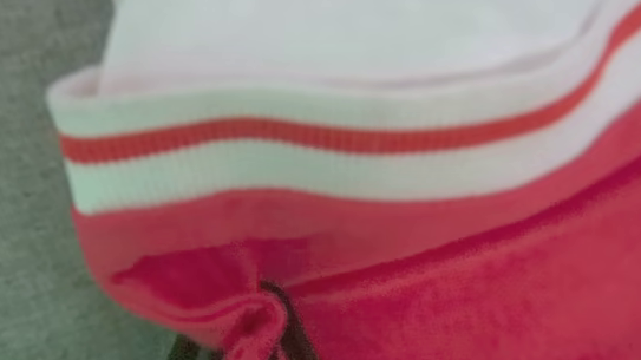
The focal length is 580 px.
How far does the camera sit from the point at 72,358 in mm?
92

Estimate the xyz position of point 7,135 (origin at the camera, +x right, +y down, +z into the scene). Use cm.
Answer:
(-4.9, -0.7, 8.7)

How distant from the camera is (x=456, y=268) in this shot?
0.386 ft

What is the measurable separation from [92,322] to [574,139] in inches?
3.77

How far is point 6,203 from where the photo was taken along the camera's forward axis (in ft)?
0.286

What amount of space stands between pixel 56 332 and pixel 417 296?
0.065m

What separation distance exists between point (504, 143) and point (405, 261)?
0.091 feet

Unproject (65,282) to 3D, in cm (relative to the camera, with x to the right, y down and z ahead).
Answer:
(-4.2, 1.7, 9.0)

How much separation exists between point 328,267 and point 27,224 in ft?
0.168

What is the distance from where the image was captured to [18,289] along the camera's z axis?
3.48 inches

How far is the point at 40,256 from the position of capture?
89 millimetres

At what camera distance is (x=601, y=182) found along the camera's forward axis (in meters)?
0.127

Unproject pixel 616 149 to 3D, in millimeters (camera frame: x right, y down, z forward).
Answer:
(60, -6, 128)

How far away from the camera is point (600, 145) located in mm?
125

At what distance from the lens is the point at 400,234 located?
0.108 m

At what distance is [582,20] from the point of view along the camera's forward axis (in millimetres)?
119
